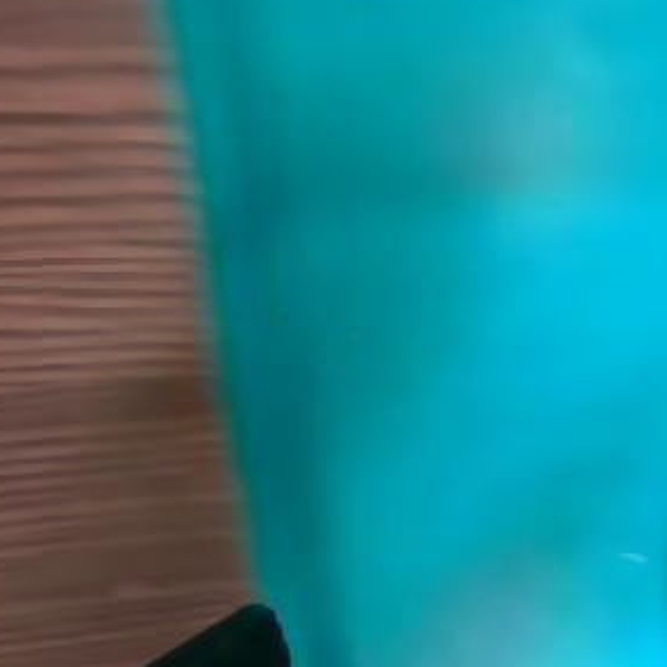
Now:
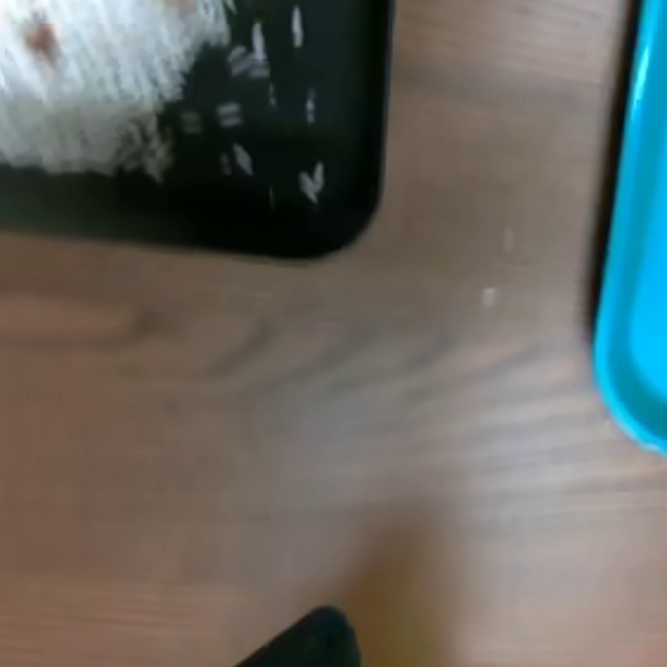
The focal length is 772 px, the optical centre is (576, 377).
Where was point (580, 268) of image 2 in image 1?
hidden
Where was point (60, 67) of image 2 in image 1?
out of view
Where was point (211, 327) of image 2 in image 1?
out of view
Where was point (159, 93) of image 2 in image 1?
out of view
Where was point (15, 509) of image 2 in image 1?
out of view
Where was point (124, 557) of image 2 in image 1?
out of view
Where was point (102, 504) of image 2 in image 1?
out of view
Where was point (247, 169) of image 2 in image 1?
out of view
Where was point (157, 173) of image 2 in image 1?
out of view
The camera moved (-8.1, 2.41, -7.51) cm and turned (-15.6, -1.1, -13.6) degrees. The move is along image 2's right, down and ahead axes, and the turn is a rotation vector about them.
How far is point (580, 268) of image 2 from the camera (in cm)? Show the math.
Match in image 1: hidden, so can't triangulate
Depth ≈ 26.9 cm
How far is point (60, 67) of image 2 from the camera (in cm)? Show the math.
Match in image 1: out of view, so can't triangulate
Depth ≈ 21.7 cm
